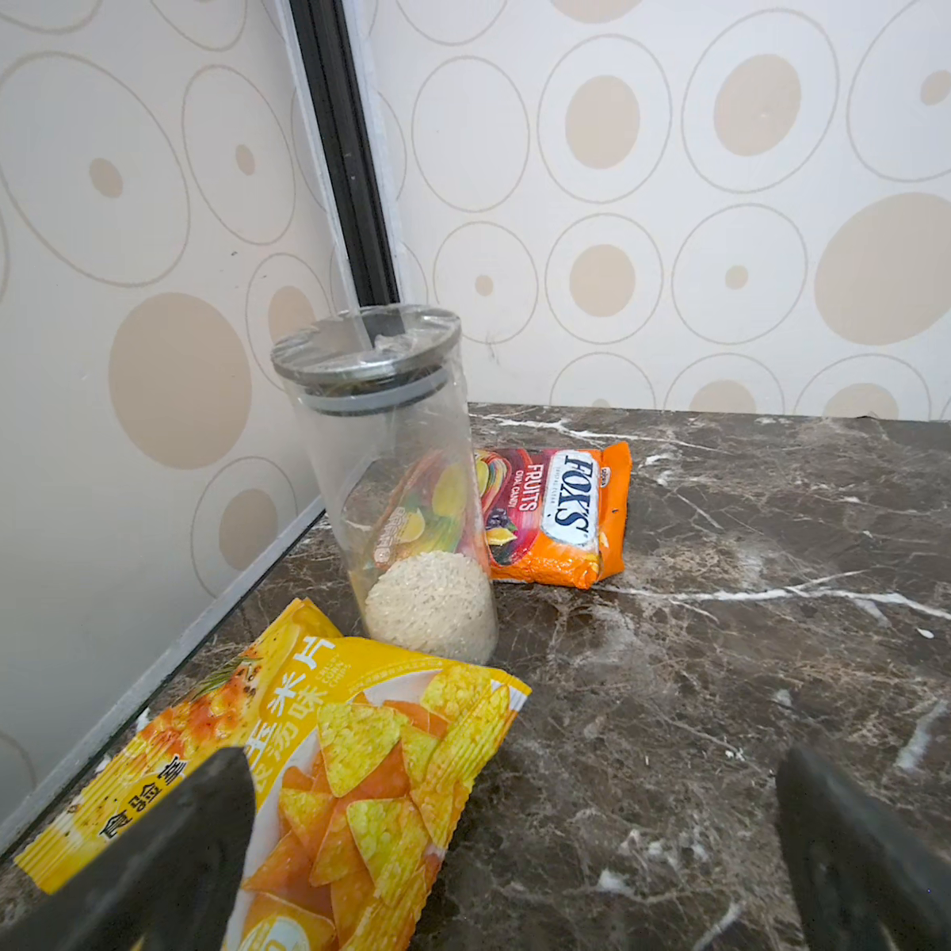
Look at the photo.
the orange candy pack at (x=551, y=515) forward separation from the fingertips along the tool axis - 0.201 meters.
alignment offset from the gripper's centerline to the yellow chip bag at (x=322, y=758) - Left by 0.067 meters, down by 0.078 meters.
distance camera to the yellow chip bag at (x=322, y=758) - 0.185 meters.
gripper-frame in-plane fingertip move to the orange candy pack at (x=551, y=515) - Right by 0.020 meters, down by 0.069 meters.
